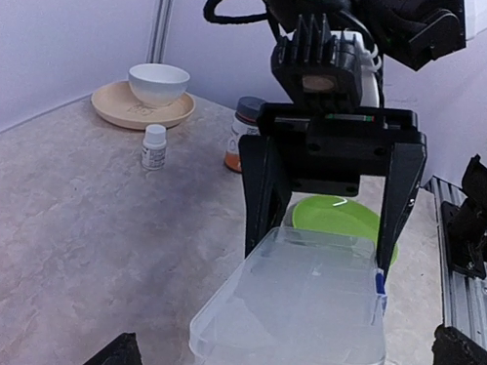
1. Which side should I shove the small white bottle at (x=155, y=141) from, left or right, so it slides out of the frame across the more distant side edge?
Left
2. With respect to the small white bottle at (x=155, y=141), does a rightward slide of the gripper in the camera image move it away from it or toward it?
Away from it
